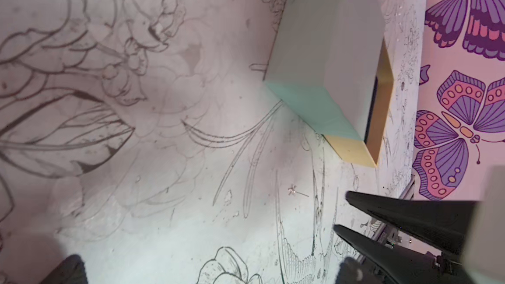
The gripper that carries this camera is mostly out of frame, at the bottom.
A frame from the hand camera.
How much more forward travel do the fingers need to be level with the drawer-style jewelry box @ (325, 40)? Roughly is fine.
4 inches
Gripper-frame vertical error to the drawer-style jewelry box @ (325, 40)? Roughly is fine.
Up 2 inches
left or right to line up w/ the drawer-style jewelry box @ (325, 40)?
Right
